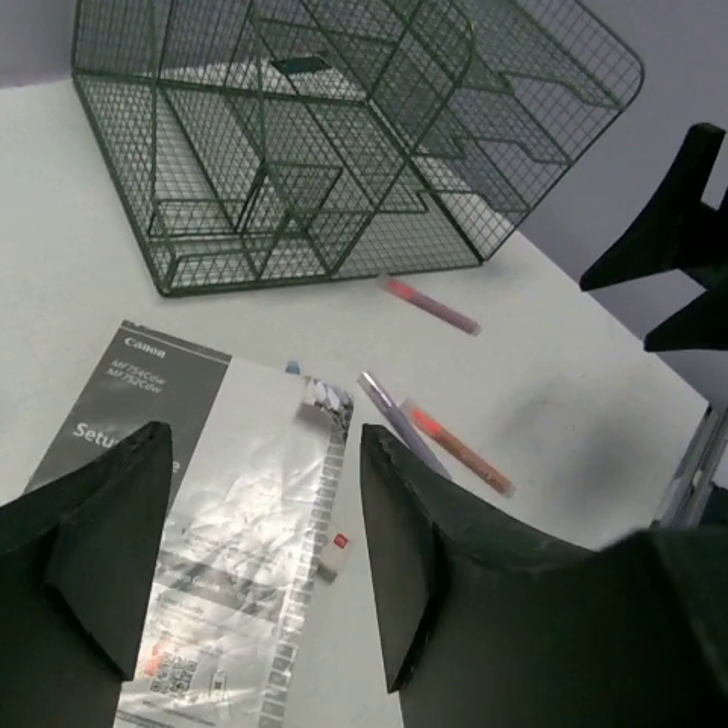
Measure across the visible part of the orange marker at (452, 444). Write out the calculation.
True size: about 11.9 cm
Edge pixels: (402, 404), (513, 493)
Size in the image = sqrt((513 - 402)^2 + (493 - 404)^2) = 142 px
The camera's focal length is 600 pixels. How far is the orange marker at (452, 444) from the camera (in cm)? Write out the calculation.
Distance = focal length * true size / size in the image = 600 * 11.9 / 142 = 50.3 cm
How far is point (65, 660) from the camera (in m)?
0.08
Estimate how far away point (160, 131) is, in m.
0.61
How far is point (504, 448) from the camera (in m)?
0.54
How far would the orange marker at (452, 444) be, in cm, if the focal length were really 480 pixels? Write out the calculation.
Distance = focal length * true size / size in the image = 480 * 11.9 / 142 = 40.2 cm
